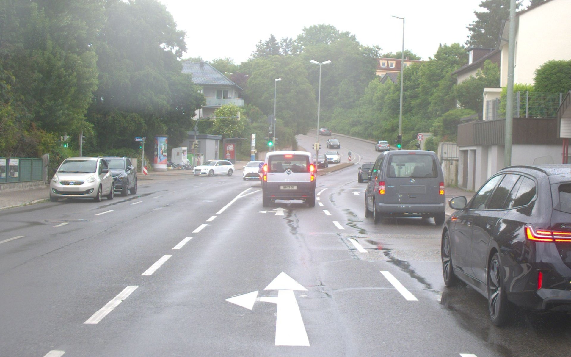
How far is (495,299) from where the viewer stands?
8.39 meters

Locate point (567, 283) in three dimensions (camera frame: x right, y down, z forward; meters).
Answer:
(2.29, 0.87, 8.22)

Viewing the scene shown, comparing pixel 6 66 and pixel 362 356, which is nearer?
pixel 362 356

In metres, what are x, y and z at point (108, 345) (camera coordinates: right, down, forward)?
(-1.45, 1.40, 8.42)

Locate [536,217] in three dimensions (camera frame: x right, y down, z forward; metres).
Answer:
(2.07, 0.35, 8.36)

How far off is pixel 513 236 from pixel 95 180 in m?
28.7

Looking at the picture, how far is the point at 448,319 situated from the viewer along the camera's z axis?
10096 millimetres

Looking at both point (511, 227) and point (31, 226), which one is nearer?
point (511, 227)

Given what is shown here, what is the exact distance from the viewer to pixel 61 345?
8375 mm

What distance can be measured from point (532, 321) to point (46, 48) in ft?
135

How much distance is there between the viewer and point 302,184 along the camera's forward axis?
33.0m

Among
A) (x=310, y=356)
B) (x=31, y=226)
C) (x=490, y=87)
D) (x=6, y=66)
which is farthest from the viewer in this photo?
(x=490, y=87)

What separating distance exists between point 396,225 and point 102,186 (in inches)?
574

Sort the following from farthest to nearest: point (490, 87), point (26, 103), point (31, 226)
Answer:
1. point (490, 87)
2. point (26, 103)
3. point (31, 226)

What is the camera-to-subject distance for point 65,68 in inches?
1826

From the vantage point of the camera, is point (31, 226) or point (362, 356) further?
point (31, 226)

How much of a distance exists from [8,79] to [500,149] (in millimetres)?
23462

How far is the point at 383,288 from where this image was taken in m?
12.3

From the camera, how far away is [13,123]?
37271 mm

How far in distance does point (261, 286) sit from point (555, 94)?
112ft

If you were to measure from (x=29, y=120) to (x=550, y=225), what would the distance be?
36.5 m

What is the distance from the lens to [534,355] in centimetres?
821

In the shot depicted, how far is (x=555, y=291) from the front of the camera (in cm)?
825
